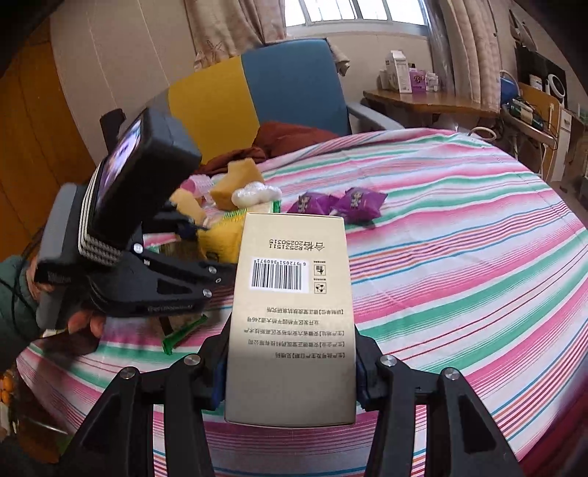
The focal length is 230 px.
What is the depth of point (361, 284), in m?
0.188
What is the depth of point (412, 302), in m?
0.161
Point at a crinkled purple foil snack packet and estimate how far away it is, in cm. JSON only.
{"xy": [360, 204], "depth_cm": 23.1}
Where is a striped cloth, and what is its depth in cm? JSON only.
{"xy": [470, 270], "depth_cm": 16.1}
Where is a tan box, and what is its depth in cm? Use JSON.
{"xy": [290, 368], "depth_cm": 8.1}
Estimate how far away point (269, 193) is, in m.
0.296
